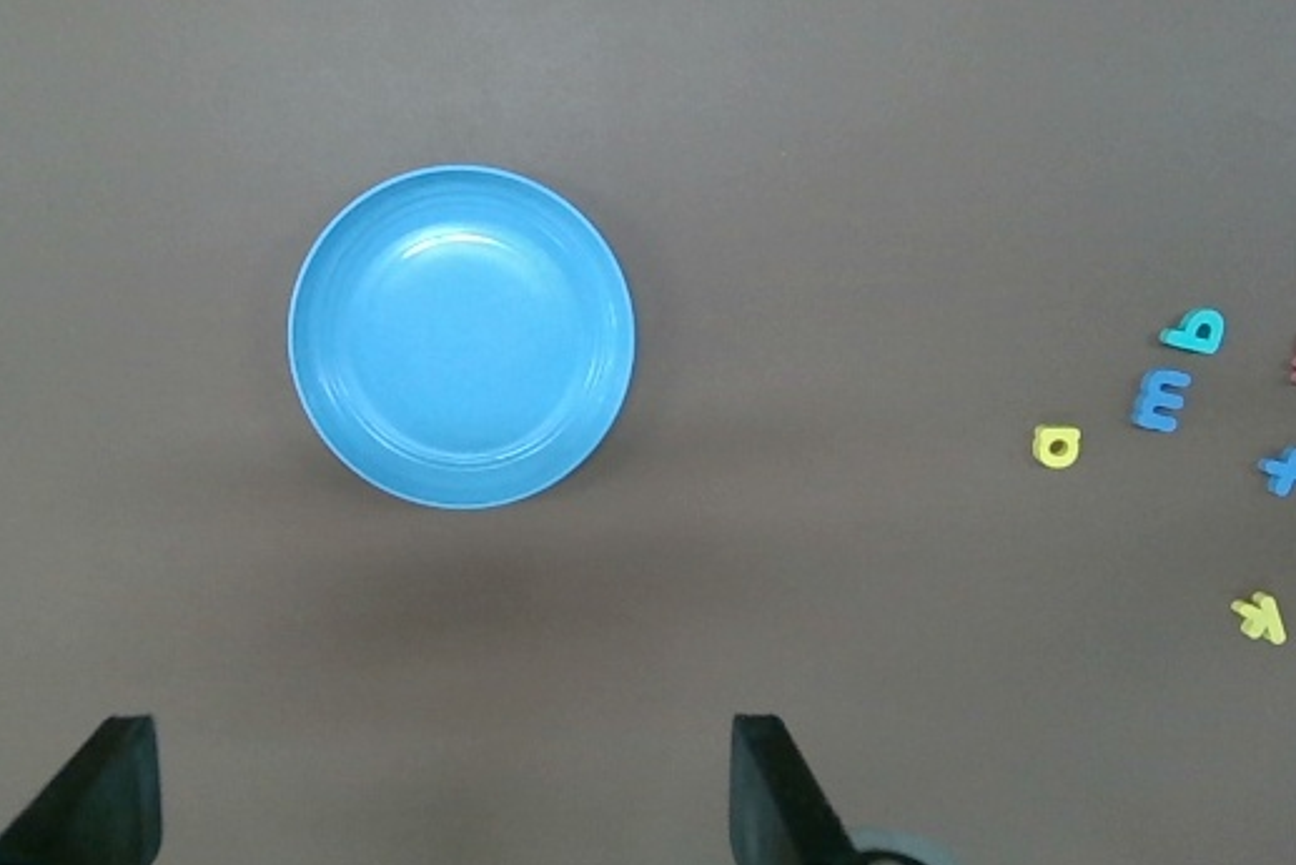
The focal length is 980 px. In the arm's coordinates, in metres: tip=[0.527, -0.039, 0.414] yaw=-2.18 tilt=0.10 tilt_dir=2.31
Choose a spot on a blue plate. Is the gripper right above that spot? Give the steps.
Blue plate: at (459, 309)
Going straight down, the gripper lands at: (506, 347)
Offset right in the picture: about -0.026 m
Offset up in the picture: about 0.023 m
Picture right, in the arm's axes = (cos(yaw), sin(yaw)) = (cos(-2.18), sin(-2.18)) = (-0.572, -0.820)
Picture up, in the arm's axes = (-sin(yaw), cos(yaw)) = (0.820, -0.572)
Move = offset right * picture right + offset up * picture up = -0.026 * (-0.572, -0.820) + 0.023 * (0.820, -0.572) = (0.034, 0.008) m
Target = tip + move = (0.527, -0.039) + (0.034, 0.008) = (0.561, -0.031) m
Length of the move = sqrt(0.034^2 + 0.008^2) = 0.035 m
Lined up (within 0.02 m)? 0.035 >= 0.02, so no
